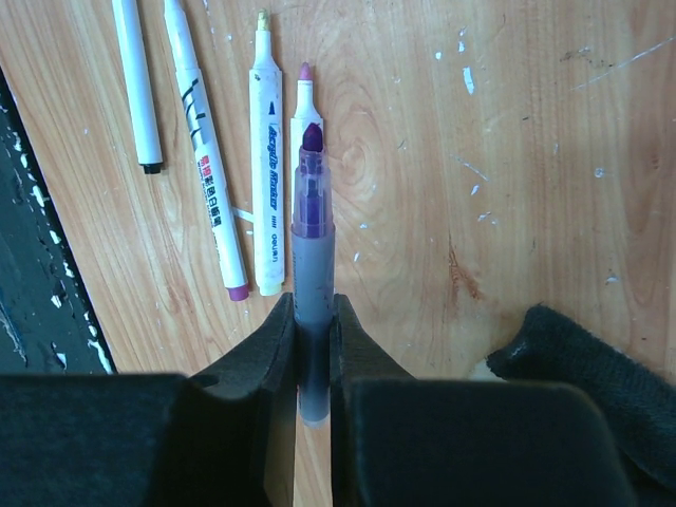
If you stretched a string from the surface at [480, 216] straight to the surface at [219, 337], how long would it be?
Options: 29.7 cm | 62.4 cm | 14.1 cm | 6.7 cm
14.1 cm
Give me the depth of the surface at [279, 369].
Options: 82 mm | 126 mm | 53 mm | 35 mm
82 mm
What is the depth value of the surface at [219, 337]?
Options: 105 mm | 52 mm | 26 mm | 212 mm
212 mm
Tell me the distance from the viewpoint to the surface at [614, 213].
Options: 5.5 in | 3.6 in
5.5 in
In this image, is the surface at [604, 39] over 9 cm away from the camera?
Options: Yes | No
Yes
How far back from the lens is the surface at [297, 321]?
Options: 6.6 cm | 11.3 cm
11.3 cm
